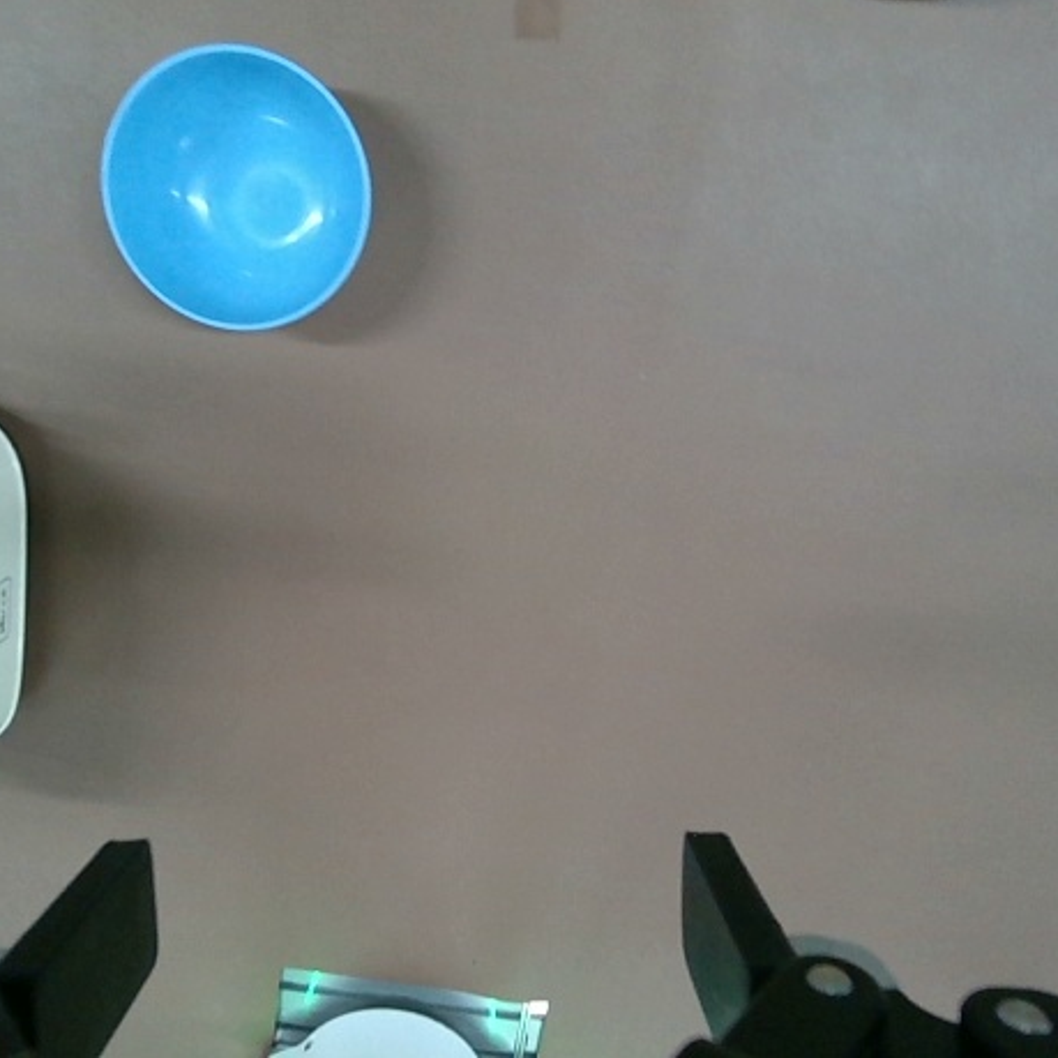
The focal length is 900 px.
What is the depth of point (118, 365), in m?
0.523
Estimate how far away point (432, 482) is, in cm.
53.5
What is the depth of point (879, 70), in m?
0.461
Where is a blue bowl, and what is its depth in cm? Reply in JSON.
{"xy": [233, 157], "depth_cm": 47.4}
